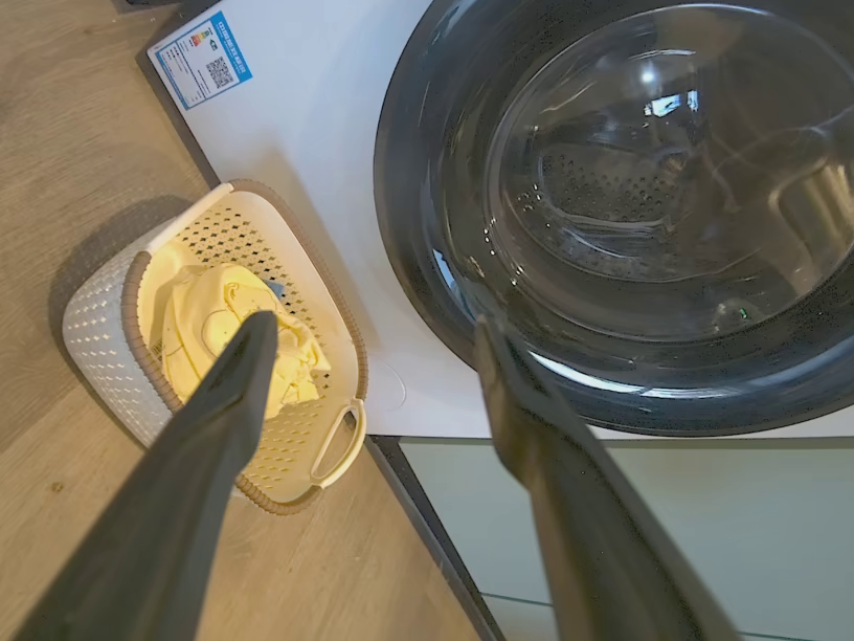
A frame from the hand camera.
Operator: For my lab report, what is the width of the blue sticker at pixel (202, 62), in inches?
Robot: around 2.7 in
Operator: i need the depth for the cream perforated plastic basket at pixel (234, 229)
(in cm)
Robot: around 55.8 cm
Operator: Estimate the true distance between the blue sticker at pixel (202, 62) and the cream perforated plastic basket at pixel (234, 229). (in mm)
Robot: around 184 mm
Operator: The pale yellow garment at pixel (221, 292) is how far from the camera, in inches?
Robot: around 20.3 in
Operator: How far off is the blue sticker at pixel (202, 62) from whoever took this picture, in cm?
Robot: around 55.1 cm
